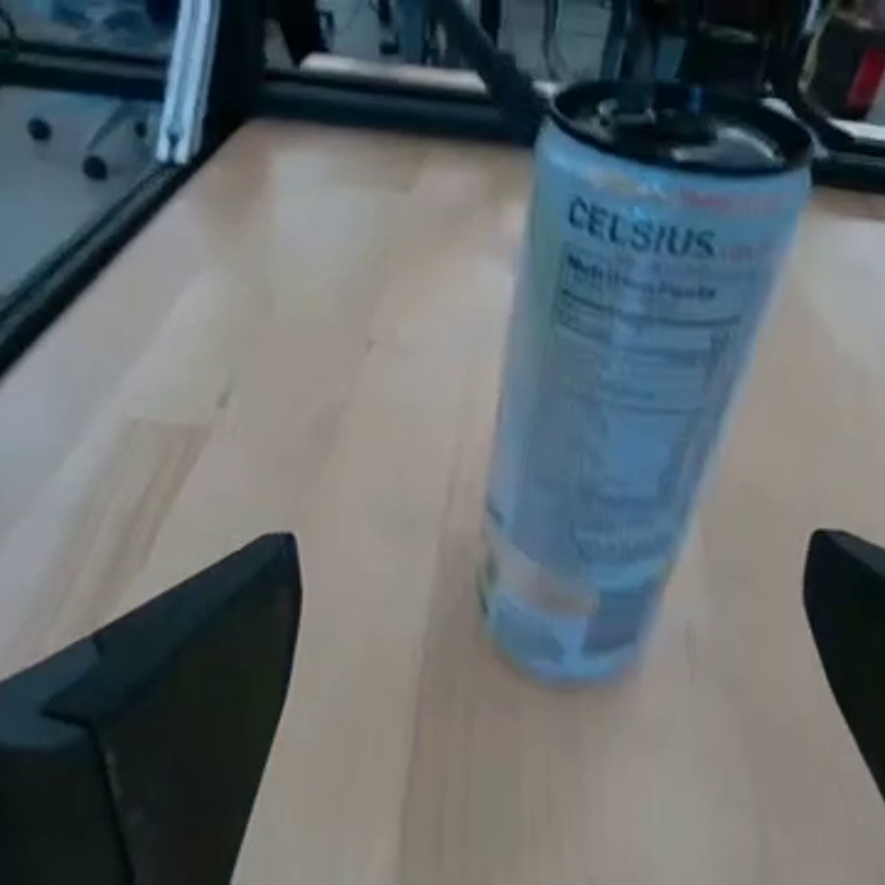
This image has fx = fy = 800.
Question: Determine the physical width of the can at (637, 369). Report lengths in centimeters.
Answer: 5.3 cm

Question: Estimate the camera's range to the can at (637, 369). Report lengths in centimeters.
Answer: 16.8 cm

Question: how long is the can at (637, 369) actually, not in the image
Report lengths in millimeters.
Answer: 161 mm

